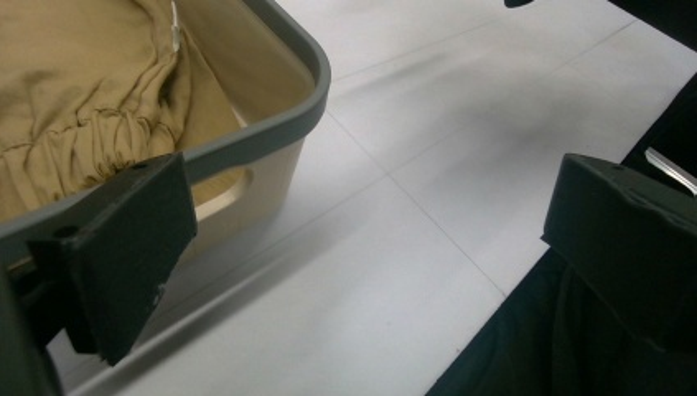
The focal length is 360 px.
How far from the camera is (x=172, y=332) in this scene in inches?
6.20

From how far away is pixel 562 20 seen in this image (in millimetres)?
460

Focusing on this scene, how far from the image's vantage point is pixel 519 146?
0.30m

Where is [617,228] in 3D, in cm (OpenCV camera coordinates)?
(5.3, 0.6, 7.0)

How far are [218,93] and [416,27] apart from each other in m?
0.23

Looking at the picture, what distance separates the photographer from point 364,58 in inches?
12.25

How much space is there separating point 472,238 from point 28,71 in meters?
0.25

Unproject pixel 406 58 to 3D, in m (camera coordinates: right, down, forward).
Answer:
(0.053, -0.128, 0.326)

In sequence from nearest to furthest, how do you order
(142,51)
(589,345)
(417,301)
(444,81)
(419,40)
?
(417,301)
(142,51)
(589,345)
(444,81)
(419,40)

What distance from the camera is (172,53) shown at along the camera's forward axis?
209 millimetres

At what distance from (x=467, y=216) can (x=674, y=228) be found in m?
0.18

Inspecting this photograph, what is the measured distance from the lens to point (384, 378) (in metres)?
0.17

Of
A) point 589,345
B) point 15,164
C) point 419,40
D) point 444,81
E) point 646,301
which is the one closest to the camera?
point 646,301

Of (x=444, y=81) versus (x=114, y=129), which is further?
(x=444, y=81)

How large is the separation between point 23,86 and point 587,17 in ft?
2.00

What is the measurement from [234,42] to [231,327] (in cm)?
15.2

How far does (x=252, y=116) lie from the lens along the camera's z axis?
0.726 ft

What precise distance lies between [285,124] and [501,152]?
0.21 metres

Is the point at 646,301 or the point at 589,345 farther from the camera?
the point at 589,345

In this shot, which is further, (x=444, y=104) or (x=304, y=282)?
(x=444, y=104)

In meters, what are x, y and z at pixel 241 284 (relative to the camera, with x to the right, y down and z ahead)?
(-0.053, 0.043, 0.177)

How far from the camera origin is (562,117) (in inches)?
13.25

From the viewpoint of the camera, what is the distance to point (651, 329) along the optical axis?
0.06 meters
